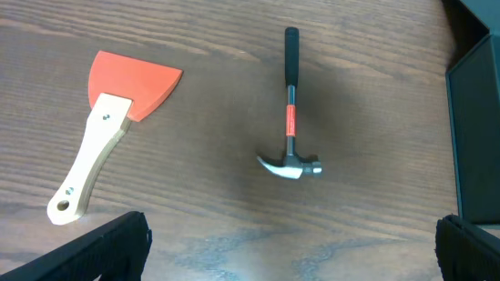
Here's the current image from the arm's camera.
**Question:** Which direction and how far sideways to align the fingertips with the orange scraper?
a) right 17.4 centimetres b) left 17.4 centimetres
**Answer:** b

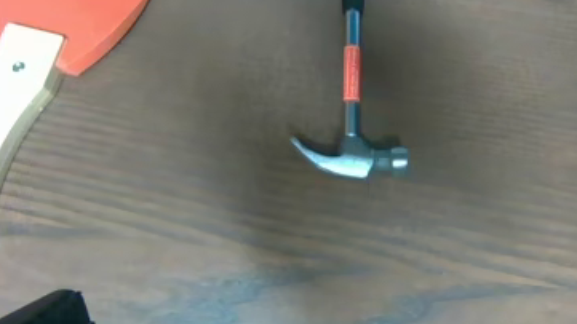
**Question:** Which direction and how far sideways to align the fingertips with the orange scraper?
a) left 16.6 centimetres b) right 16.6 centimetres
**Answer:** a

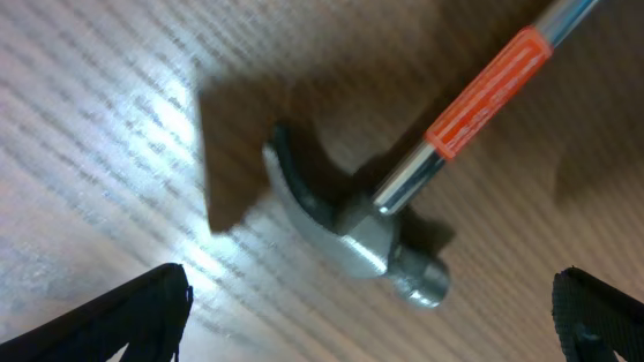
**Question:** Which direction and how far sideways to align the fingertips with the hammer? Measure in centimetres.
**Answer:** left 0.5 centimetres

